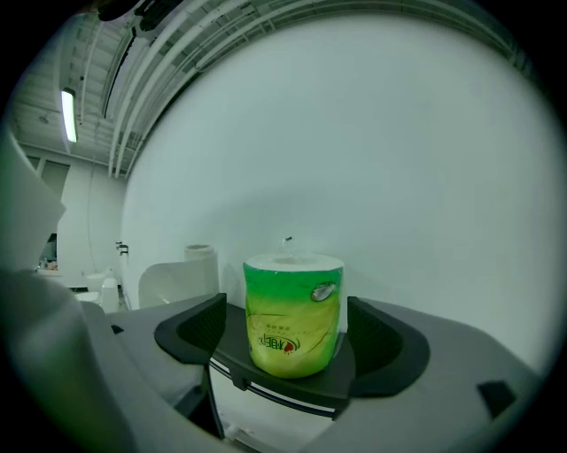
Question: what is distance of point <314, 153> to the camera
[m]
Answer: 0.172 meters

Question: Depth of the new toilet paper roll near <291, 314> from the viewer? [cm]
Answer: 8.2 centimeters

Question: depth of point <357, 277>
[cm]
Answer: 14.2 centimeters

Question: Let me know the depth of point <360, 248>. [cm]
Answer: 14.3 centimeters

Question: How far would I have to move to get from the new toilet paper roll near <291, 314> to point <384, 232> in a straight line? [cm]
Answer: 13.3 centimeters

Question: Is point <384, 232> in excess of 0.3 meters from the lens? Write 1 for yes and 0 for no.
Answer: 0

